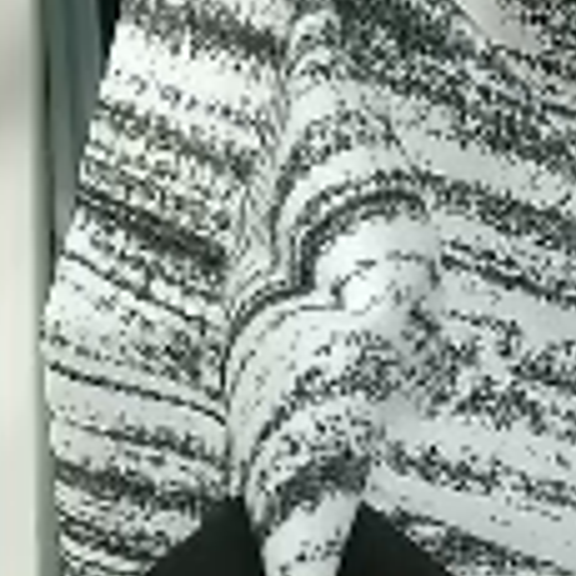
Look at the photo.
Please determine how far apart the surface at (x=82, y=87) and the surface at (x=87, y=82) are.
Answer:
0.004m
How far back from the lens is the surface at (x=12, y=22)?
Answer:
0.771m
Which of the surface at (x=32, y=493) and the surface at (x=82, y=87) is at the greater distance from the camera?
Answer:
the surface at (x=82, y=87)
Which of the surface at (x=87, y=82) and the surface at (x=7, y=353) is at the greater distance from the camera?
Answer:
the surface at (x=87, y=82)
